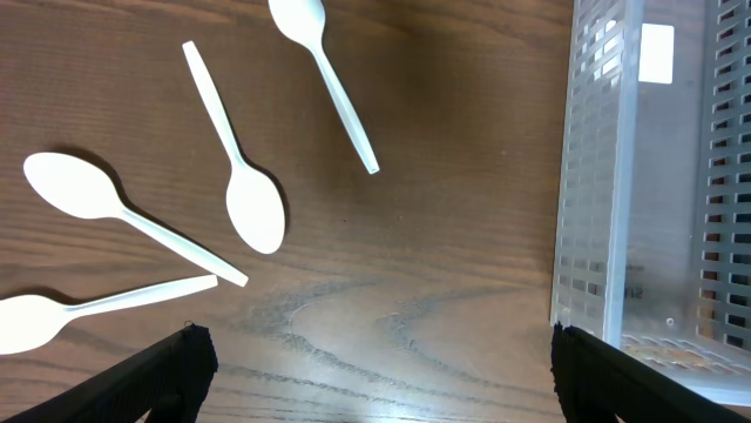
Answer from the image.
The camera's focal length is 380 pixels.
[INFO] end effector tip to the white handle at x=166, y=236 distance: 0.238 metres
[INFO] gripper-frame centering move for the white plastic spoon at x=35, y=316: left 0.246 metres / down 0.113 metres
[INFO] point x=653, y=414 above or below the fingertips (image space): below
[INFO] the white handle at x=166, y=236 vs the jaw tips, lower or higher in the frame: higher
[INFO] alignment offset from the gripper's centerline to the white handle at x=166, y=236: left 0.156 metres / down 0.065 metres
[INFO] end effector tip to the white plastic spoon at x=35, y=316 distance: 0.303 metres
